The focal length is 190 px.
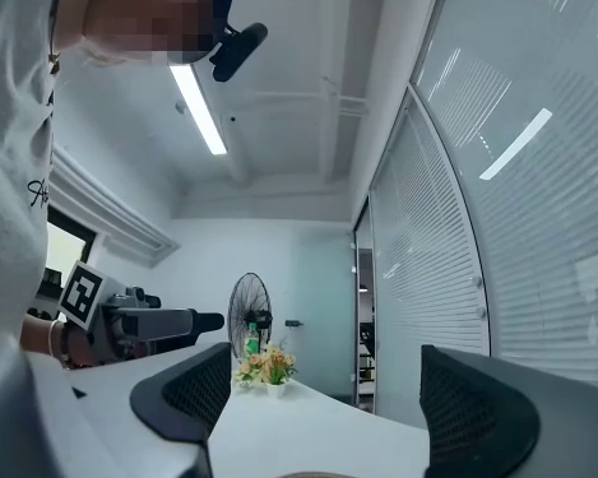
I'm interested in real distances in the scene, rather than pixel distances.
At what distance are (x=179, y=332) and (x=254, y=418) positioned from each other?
0.369 meters

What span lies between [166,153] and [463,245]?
11.318ft

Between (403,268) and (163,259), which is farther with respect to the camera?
(163,259)

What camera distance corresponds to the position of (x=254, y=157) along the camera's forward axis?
275.9cm

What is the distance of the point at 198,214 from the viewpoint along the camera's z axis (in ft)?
9.274

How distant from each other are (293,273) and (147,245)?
2130 mm

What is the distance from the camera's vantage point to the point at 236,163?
2.631 metres

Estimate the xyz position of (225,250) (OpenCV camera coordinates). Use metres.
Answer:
(-0.979, 0.141, 2.516)

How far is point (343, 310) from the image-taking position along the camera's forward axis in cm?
206.8

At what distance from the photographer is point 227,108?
2066mm

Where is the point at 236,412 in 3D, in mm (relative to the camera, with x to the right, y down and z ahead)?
(-163, 407, 354)

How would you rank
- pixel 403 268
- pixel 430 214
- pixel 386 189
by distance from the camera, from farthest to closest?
pixel 386 189
pixel 403 268
pixel 430 214

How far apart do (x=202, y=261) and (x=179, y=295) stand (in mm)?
542

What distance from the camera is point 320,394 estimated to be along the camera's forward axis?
49.2 centimetres

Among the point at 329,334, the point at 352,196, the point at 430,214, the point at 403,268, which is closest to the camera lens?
the point at 430,214

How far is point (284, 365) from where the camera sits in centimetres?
56.6

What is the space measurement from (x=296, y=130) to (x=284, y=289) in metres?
1.966

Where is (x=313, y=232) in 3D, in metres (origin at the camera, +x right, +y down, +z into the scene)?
(0.177, -0.082, 2.468)

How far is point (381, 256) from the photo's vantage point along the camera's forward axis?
138.9 centimetres

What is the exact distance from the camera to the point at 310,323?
204.8 cm

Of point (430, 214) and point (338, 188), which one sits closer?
point (430, 214)

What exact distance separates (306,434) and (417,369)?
0.747m

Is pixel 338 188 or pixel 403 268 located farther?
pixel 338 188
